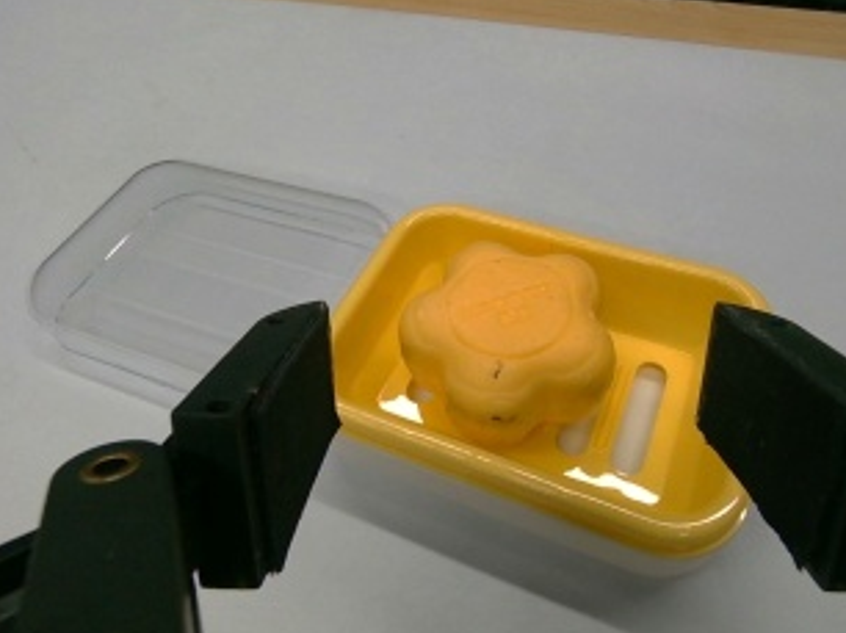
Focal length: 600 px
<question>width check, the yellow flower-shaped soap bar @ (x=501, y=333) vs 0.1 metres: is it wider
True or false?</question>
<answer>false</answer>
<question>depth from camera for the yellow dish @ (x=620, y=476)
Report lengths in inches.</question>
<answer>~7.1 inches</answer>
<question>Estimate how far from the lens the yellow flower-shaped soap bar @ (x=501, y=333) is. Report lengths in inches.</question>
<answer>~6.6 inches</answer>
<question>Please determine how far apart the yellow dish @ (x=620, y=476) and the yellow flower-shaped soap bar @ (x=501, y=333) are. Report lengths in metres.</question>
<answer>~0.058 metres</answer>
